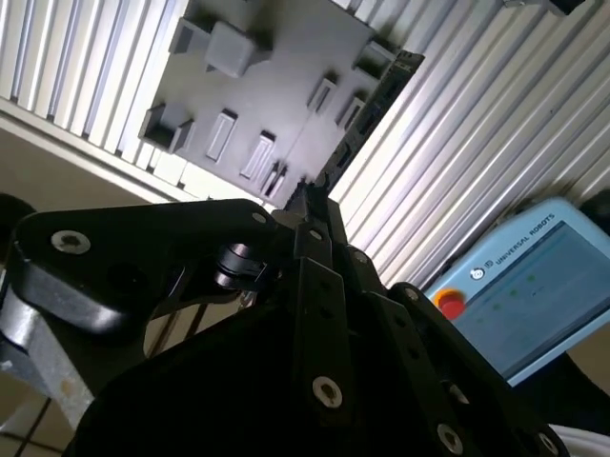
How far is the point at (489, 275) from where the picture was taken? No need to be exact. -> 45 centimetres
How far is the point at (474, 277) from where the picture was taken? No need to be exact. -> 45 centimetres
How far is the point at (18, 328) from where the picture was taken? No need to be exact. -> 7 centimetres
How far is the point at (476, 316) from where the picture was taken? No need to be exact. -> 49 centimetres
